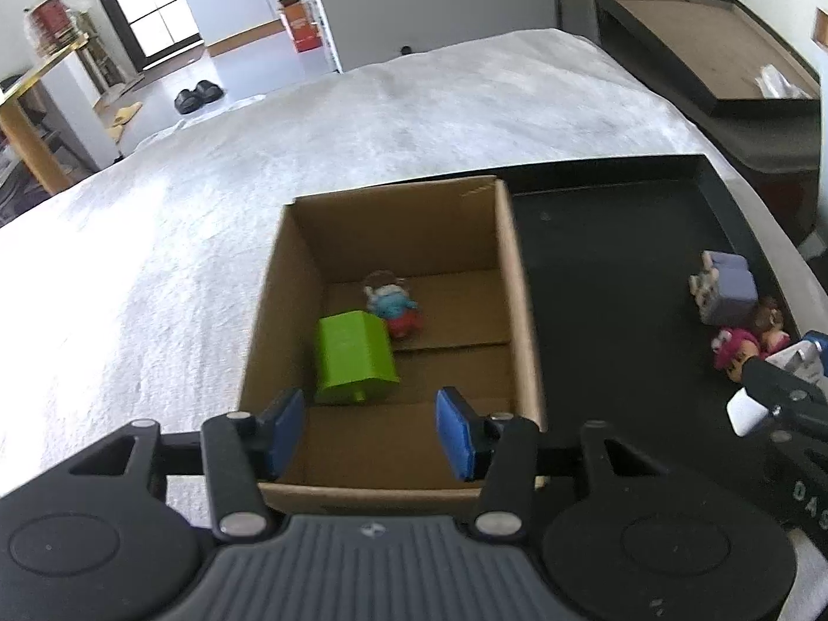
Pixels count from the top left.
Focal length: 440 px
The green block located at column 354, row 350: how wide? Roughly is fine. 2 inches
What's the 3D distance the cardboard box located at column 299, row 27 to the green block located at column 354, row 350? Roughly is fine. 79 inches
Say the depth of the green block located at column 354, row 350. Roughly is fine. 10 inches
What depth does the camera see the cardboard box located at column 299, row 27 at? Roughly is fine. 69 inches
